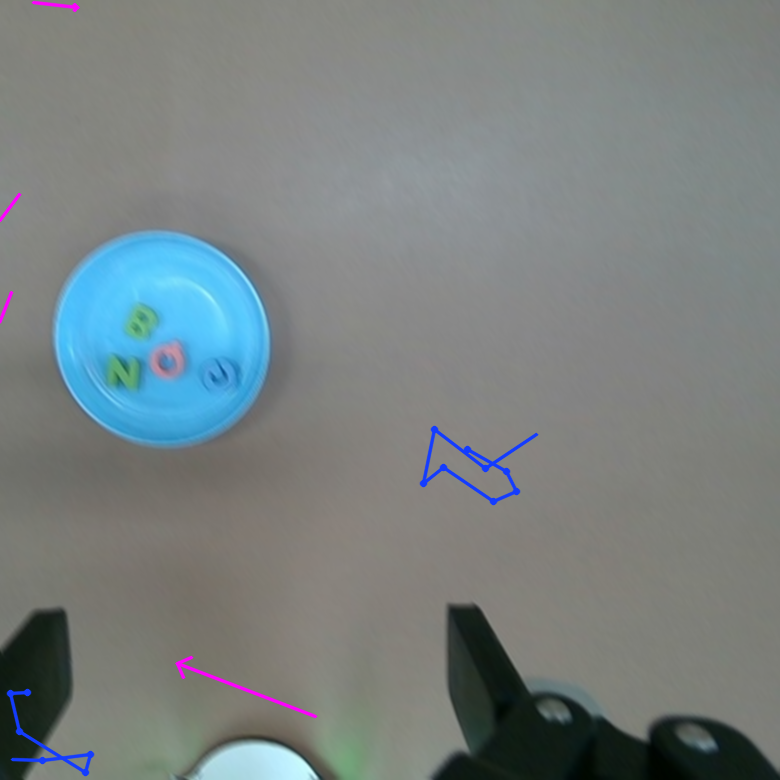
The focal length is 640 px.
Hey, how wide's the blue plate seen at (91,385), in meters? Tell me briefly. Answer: 0.197 m
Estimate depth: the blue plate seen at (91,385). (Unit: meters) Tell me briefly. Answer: About 0.610 m from the camera.
